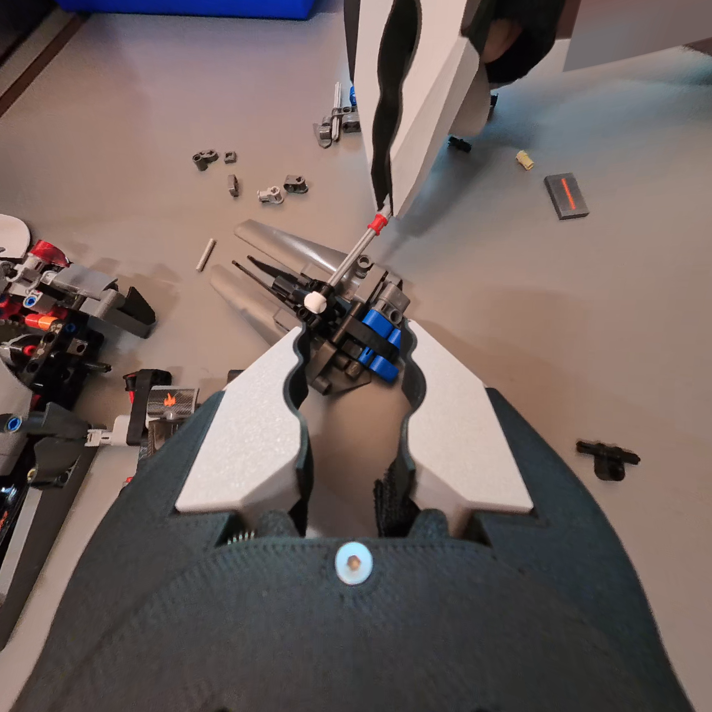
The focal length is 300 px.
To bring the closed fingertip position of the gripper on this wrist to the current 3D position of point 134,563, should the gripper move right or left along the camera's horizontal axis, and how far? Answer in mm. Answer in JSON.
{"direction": "left", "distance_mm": 39}

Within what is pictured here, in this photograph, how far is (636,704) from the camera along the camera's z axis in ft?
0.120

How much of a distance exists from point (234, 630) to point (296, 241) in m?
0.161

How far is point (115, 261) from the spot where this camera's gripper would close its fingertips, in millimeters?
175

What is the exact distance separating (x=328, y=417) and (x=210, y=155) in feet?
0.684

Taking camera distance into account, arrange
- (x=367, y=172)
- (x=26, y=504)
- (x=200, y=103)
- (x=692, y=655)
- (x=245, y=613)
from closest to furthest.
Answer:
(x=245, y=613) < (x=692, y=655) < (x=26, y=504) < (x=367, y=172) < (x=200, y=103)

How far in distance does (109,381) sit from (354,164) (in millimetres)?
209

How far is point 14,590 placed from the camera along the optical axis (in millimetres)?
134

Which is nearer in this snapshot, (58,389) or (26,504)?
(26,504)

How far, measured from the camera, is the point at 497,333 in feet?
0.531

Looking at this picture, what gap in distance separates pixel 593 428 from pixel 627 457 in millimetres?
16

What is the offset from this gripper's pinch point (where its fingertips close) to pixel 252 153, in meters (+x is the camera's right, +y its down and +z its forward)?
(-0.077, -0.134, 0.069)

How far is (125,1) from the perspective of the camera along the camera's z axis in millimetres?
283

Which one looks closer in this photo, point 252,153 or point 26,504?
point 26,504

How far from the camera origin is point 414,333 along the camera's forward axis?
0.119m

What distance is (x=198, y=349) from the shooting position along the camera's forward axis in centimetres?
17.5

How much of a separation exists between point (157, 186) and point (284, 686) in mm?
280

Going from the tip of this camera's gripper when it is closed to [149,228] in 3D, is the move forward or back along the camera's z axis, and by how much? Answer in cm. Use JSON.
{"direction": "forward", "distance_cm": 5.4}

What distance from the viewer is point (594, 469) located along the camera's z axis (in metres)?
0.137

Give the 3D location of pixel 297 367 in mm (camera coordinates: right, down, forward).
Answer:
(-20, 4, 102)

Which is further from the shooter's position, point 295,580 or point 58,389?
point 58,389

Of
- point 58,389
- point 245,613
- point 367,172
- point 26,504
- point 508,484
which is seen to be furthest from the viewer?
point 367,172

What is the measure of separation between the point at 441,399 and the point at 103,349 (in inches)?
7.87

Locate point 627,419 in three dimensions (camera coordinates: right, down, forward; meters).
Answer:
(0.130, 0.031, 0.143)

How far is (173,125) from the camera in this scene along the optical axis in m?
0.237

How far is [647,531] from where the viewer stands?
128 millimetres

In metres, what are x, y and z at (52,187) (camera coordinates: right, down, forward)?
(-0.231, -0.128, 0.227)
